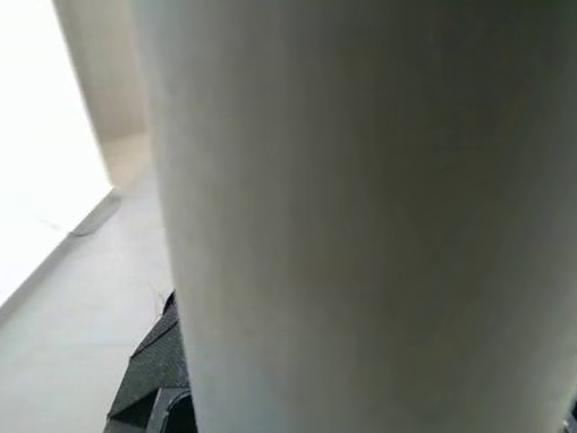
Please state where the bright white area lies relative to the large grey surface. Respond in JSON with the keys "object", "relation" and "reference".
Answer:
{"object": "bright white area", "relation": "to the left of", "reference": "large grey surface"}
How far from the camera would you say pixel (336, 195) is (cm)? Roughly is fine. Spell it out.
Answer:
five centimetres
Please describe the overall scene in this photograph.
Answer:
A broad, blurred grey surface fills most of the view, apparently very close to the camera. To its left are a pale, smooth surface and a very bright white area in the upper corner. A dark, angular object is partly visible at the lower left.
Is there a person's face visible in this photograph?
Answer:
No, there is not.
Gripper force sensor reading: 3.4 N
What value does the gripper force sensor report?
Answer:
3.4 N
